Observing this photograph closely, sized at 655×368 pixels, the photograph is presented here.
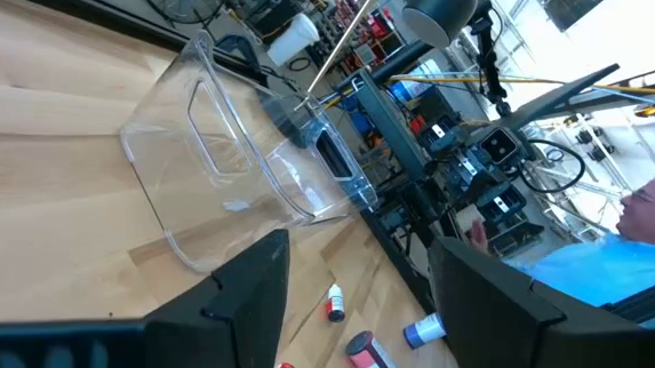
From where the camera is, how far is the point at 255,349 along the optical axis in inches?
2.84

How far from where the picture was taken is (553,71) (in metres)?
3.562

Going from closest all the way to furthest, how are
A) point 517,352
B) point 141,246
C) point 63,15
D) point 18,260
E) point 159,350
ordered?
1. point 159,350
2. point 517,352
3. point 18,260
4. point 141,246
5. point 63,15

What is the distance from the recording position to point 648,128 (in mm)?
2946

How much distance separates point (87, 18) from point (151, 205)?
177 millimetres

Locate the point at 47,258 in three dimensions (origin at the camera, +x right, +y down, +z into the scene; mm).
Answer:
(-131, 35, 171)

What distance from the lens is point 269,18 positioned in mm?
3245

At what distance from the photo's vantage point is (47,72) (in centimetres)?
22.9

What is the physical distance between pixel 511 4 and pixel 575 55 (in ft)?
2.619

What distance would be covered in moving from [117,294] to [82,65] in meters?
0.166

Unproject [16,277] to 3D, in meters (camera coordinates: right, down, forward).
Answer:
(-0.135, 0.041, 0.160)

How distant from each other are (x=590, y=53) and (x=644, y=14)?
0.454 m

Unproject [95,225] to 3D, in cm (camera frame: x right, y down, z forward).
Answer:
(-12.5, 2.3, 19.8)

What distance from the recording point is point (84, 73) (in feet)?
0.826

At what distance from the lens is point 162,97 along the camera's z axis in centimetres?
28.9

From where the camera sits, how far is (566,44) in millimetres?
3389

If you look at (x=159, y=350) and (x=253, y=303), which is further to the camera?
(x=253, y=303)

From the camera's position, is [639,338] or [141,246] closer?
[639,338]

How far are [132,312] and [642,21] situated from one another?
3.952 meters

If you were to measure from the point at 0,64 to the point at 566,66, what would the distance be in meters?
4.194

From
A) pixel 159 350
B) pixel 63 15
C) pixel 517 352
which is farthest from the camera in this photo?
pixel 63 15

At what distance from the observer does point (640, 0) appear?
2.830 metres

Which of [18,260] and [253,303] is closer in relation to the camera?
[253,303]
